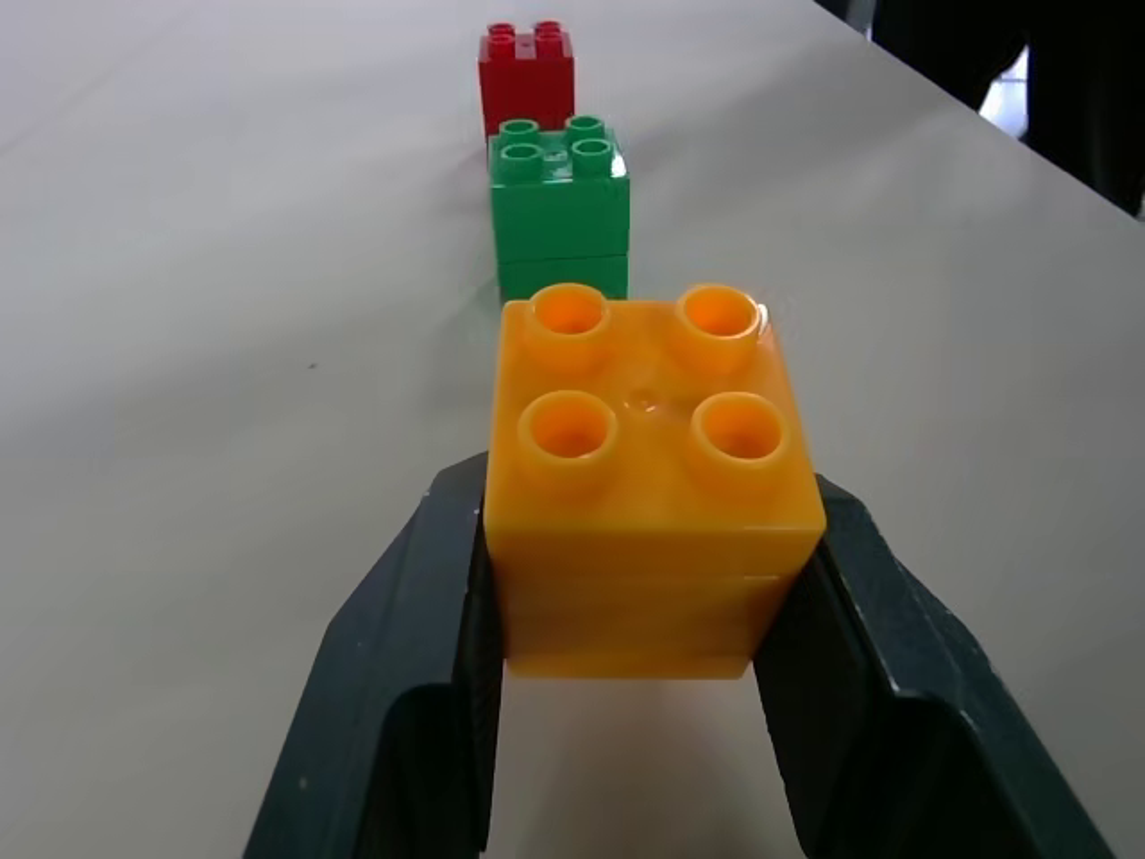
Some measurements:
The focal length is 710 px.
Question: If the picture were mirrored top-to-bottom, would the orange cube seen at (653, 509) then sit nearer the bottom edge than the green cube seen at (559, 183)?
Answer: no

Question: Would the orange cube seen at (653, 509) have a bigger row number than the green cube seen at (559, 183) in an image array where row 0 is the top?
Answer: yes

